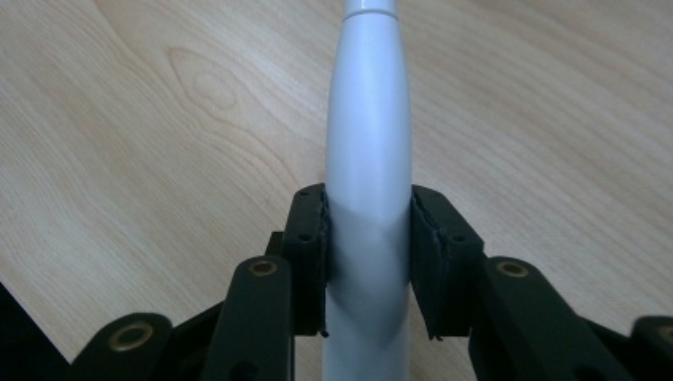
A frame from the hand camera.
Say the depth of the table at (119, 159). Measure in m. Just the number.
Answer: 0.161
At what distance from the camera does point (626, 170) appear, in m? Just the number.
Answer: 0.139
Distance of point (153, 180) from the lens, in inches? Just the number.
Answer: 6.2
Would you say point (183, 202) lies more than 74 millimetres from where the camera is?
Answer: yes
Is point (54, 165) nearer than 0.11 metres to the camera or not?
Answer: no
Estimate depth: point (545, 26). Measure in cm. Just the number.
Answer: 15.1
